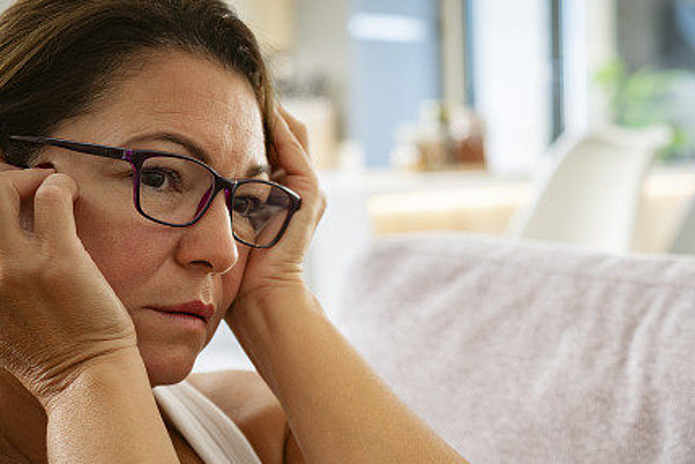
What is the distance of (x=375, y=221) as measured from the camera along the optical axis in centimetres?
360

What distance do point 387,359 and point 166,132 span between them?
1.57 feet

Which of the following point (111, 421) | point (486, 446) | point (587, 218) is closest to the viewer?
point (111, 421)

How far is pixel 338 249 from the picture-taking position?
11.3 ft

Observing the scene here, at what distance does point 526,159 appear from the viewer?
259 inches

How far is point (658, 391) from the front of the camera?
1076mm

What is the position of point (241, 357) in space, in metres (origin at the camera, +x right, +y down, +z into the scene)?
(-0.31, 0.37, 3.14)

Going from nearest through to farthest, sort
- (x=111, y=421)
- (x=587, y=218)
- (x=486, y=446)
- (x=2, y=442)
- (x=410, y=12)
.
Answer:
(x=111, y=421), (x=2, y=442), (x=486, y=446), (x=587, y=218), (x=410, y=12)

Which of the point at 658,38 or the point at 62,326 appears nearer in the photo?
the point at 62,326

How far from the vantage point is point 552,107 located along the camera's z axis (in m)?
6.54

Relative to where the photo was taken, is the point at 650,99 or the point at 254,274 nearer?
the point at 254,274

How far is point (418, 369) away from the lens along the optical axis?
4.19ft

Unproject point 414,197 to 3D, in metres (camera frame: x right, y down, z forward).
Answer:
(0.23, -0.12, 3.74)

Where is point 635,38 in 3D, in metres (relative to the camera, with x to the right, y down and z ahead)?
(1.74, -1.17, 6.50)

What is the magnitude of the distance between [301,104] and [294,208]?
428 cm

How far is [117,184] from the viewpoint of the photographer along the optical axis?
95cm

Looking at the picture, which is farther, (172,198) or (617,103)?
(617,103)

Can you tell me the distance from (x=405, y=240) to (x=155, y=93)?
1.79 feet

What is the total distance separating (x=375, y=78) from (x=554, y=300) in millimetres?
4593

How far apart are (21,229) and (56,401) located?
141 mm

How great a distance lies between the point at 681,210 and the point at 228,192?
4679 millimetres

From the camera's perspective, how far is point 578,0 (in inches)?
257

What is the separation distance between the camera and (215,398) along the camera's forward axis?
48.0 inches
